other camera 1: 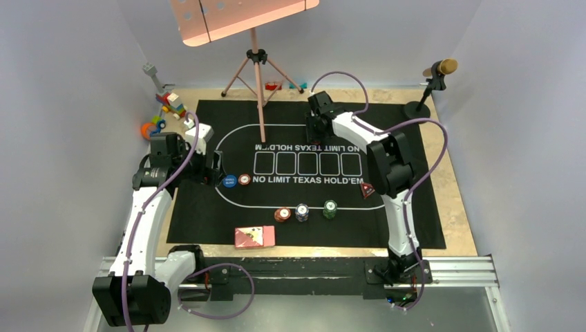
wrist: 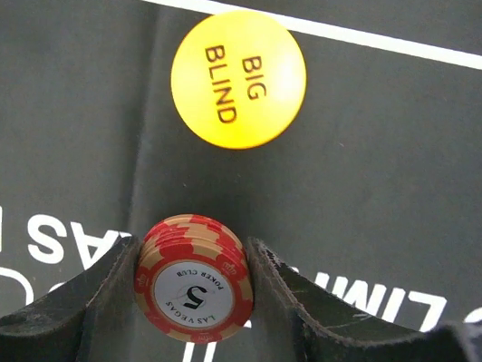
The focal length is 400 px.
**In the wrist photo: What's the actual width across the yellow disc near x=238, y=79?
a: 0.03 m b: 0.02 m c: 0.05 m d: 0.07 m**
c

